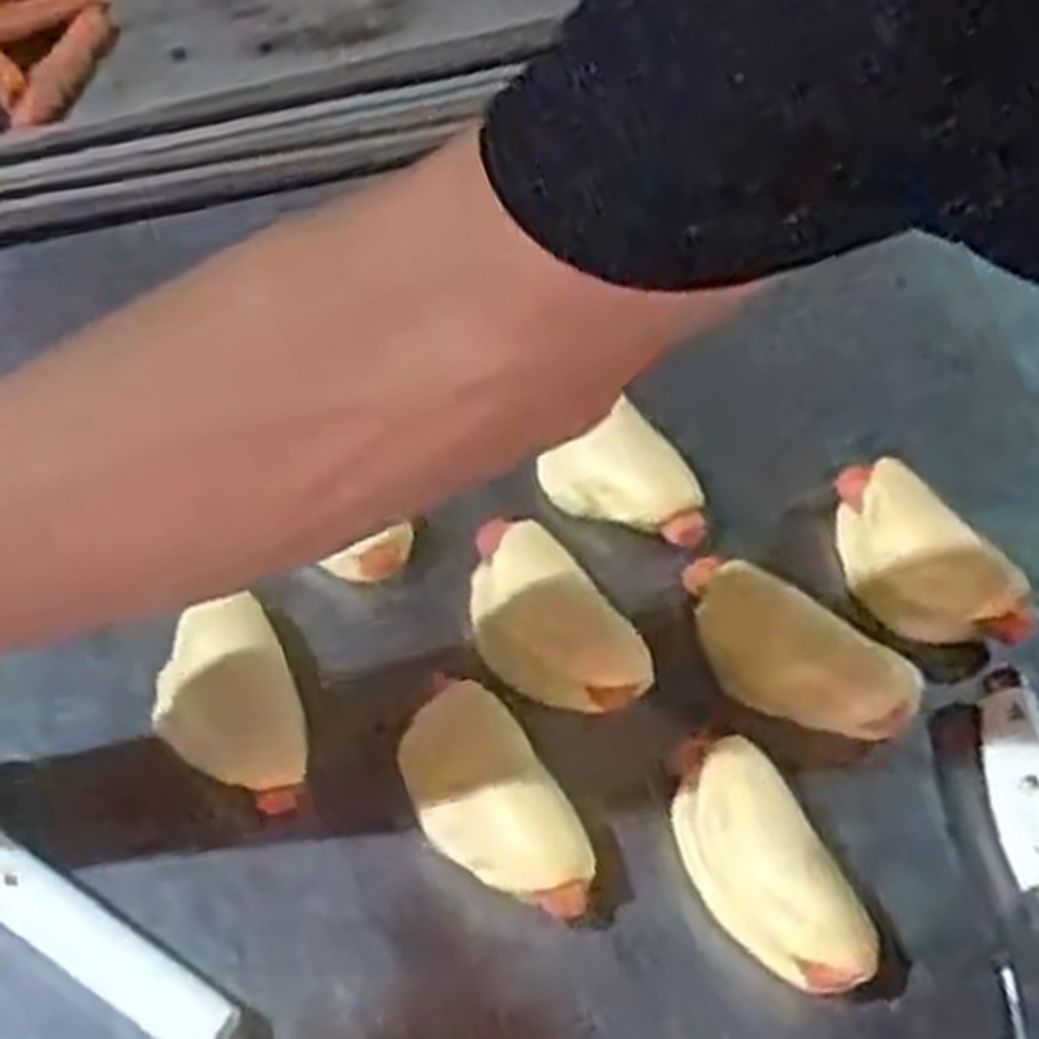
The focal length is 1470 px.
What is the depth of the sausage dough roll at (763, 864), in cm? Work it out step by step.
Edge pixels: (680, 743), (843, 993)
Actual size: about 9.7 cm
Size in the image = sqrt((843 - 680)^2 + (993 - 743)^2) = 298 px
Depth = focal length * actual size / size in the image = 1470 * 9.7 / 298 = 47.8 cm
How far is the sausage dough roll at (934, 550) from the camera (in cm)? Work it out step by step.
Edge pixels: (840, 471), (1024, 638)
Actual size: about 9.5 cm
Size in the image = sqrt((1024 - 840)^2 + (638 - 471)^2) = 248 px
Depth = focal length * actual size / size in the image = 1470 * 9.5 / 248 = 56.3 cm
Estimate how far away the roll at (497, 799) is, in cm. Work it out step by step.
Edge pixels: (436, 681), (587, 910)
Actual size: about 9.2 cm
Size in the image = sqrt((587 - 436)^2 + (910 - 681)^2) = 274 px
Depth = focal length * actual size / size in the image = 1470 * 9.2 / 274 = 49.4 cm
